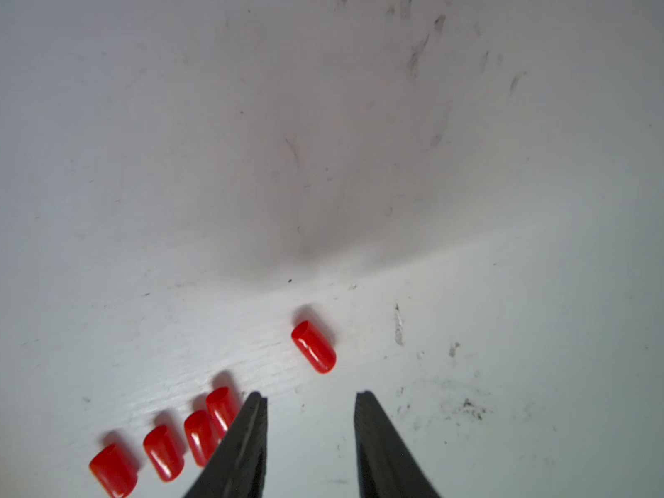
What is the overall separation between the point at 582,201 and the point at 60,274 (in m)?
0.239

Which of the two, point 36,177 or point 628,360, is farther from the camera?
point 628,360

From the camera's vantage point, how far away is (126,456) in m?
0.130

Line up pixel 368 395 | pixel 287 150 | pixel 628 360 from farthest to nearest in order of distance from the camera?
pixel 628 360, pixel 287 150, pixel 368 395

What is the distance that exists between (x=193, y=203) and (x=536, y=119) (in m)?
0.154

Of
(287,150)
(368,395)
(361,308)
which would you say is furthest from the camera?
(361,308)

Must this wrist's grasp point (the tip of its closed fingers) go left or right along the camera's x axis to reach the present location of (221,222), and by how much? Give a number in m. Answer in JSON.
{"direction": "left", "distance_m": 0.039}

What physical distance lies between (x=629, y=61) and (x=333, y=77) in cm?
13.2

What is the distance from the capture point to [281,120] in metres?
0.112

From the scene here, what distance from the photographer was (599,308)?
162 mm

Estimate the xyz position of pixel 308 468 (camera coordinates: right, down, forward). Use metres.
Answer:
(-0.013, 0.112, 0.153)

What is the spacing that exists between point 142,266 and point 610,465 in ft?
0.955

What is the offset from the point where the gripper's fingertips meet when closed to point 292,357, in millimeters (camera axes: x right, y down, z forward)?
(-11, 0, 41)

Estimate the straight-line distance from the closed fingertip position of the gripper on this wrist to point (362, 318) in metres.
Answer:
0.052

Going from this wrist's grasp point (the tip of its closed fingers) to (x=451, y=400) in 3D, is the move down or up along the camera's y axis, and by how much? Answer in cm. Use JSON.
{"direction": "down", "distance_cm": 2.7}

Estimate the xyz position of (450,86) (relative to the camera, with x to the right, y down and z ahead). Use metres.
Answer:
(0.049, -0.064, 0.122)

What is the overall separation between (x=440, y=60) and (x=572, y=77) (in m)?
0.061

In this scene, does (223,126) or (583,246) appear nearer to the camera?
(223,126)

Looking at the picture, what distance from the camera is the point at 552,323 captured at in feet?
0.521

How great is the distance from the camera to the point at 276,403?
0.460 feet

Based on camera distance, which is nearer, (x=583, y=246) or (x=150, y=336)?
(x=150, y=336)

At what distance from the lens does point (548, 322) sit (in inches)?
6.23

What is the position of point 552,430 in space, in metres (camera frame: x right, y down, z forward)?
(0.128, 0.099, 0.177)

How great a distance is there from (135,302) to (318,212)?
0.293ft

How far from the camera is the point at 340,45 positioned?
110 millimetres

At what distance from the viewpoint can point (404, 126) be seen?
122 millimetres

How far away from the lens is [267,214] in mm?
119
